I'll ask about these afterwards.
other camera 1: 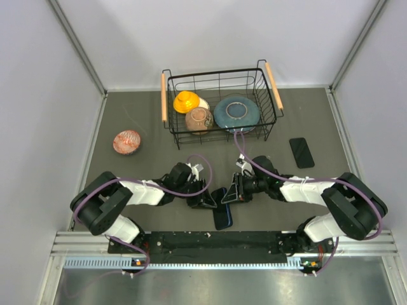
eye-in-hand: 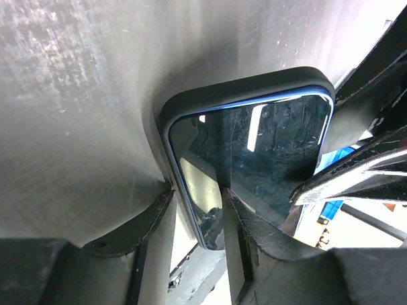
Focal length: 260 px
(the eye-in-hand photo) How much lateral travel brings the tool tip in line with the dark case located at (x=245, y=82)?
Right: 2.0 centimetres
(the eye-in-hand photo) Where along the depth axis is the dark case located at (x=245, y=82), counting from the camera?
11.0 centimetres
